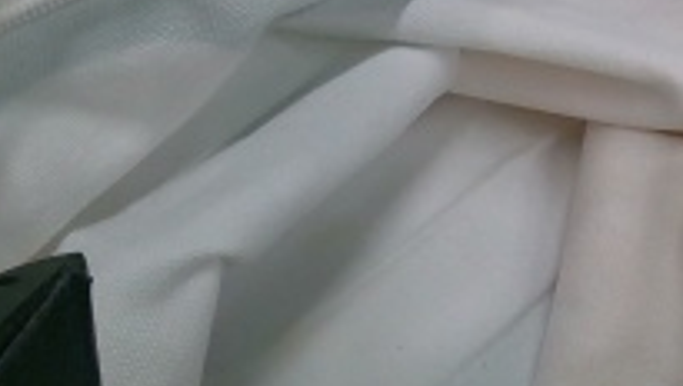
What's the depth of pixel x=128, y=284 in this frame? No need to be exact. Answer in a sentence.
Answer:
The depth of pixel x=128, y=284 is 13 centimeters.
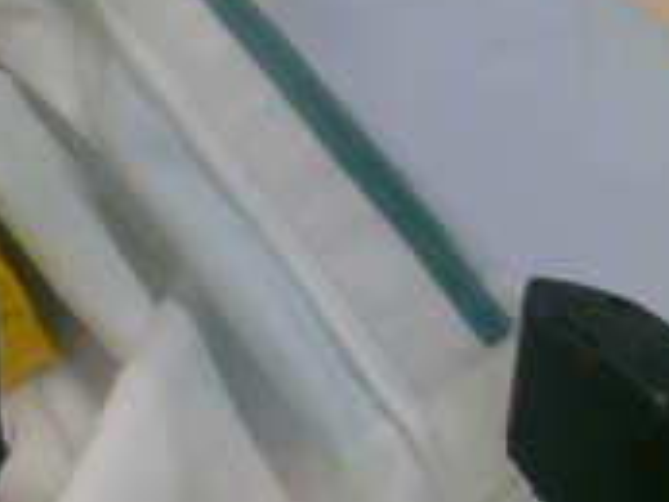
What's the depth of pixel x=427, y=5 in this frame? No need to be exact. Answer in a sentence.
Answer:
The depth of pixel x=427, y=5 is 36 centimeters.
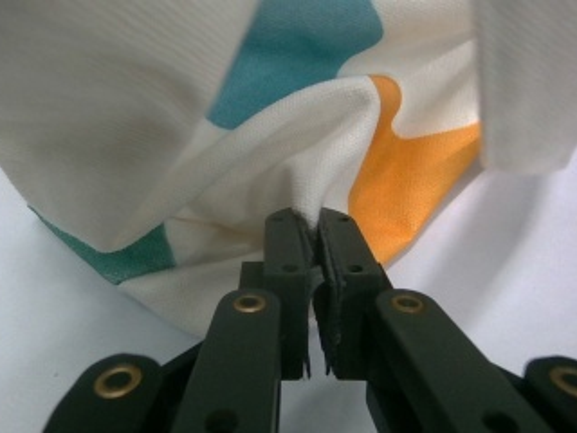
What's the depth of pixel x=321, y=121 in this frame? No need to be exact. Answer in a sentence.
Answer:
The depth of pixel x=321, y=121 is 11 centimeters.
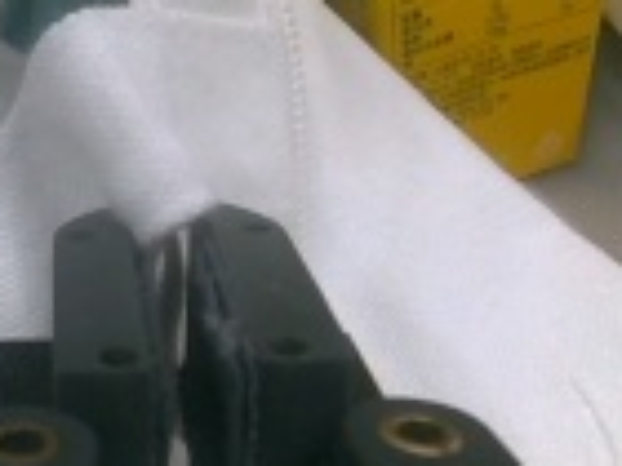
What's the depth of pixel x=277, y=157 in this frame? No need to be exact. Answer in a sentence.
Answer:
The depth of pixel x=277, y=157 is 12 centimeters.
